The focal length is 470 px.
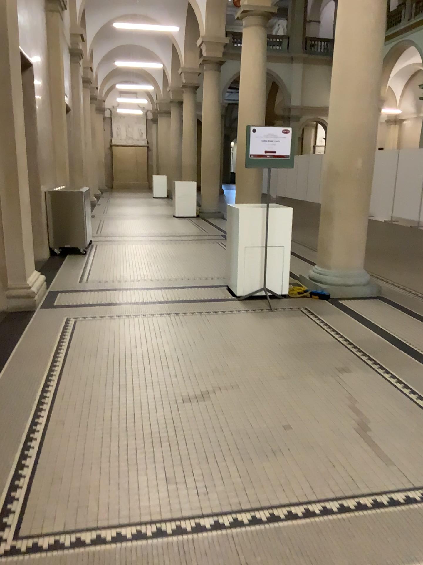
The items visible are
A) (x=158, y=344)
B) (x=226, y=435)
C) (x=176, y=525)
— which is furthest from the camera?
(x=158, y=344)

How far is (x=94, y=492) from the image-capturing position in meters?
2.11

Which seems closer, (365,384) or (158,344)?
(365,384)

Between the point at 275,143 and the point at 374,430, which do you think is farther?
the point at 275,143

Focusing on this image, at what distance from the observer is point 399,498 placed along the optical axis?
2104mm

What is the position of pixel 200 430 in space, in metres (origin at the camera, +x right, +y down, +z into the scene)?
(-0.07, 0.83, 2.62)

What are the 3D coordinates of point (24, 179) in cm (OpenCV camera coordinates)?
(-183, -99, 458)

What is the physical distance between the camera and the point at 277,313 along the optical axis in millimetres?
4746

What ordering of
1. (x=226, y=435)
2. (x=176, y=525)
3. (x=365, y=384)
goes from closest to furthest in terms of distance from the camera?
1. (x=176, y=525)
2. (x=226, y=435)
3. (x=365, y=384)

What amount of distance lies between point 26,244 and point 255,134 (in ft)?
8.34

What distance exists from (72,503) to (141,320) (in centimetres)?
248

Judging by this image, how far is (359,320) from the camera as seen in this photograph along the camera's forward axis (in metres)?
4.55

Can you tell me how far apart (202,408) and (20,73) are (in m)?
3.68

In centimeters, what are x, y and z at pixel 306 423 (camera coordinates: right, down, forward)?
(54, 82, 270)

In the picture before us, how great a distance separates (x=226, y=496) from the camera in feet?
6.90

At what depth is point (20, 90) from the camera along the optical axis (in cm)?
450

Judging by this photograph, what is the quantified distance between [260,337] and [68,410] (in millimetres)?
1813

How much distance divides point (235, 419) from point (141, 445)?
584mm

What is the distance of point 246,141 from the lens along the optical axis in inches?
186

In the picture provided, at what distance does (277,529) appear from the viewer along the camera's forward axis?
6.29 ft

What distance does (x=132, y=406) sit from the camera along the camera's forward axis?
285cm

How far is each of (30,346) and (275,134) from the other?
119 inches

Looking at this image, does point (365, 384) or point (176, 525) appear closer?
point (176, 525)
